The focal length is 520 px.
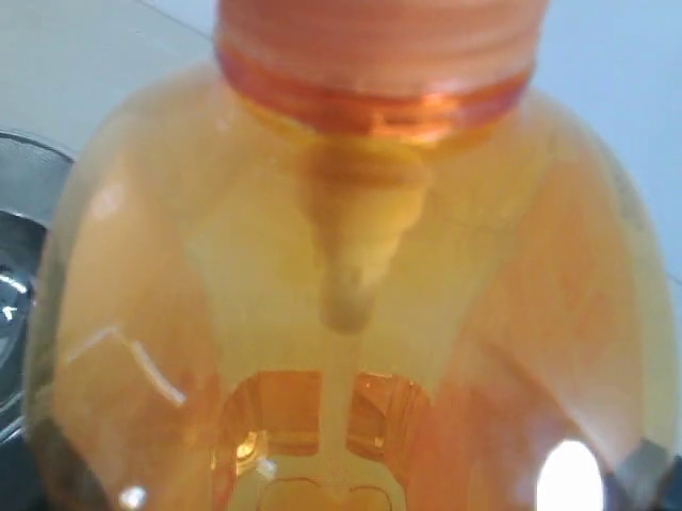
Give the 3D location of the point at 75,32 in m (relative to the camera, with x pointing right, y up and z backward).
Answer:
(-0.267, 0.204, -0.537)

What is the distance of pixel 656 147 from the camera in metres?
0.366

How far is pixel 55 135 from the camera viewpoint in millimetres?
447

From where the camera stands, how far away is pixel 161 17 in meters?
0.570

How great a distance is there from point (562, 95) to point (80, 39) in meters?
0.455

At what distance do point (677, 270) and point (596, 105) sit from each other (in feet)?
0.509

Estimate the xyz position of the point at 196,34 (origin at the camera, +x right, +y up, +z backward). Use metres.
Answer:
(-0.151, 0.211, -0.560)

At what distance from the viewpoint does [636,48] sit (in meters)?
0.331

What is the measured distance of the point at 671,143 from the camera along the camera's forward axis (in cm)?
35.8

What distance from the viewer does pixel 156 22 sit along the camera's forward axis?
563mm

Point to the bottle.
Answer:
[352, 277]

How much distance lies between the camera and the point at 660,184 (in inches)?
15.04

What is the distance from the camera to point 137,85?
50.0cm
